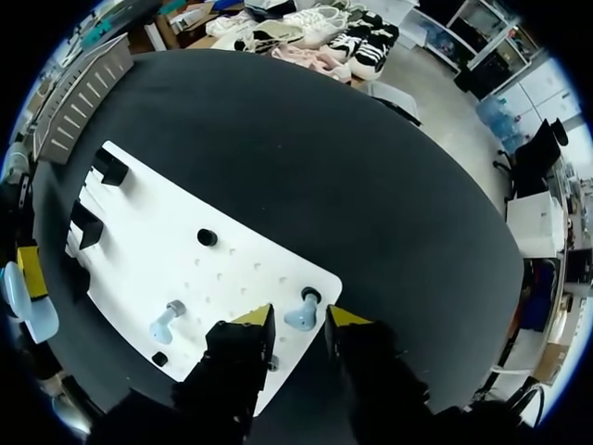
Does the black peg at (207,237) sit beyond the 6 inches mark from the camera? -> No
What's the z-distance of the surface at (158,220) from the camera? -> 4.9 inches
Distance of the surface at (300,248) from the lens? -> 5.5 inches
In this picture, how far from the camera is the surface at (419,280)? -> 5.8 inches
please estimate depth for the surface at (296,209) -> 5.6 inches
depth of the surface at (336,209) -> 5.7 inches
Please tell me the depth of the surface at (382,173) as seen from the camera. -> 6.0 inches
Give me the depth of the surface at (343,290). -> 5.5 inches
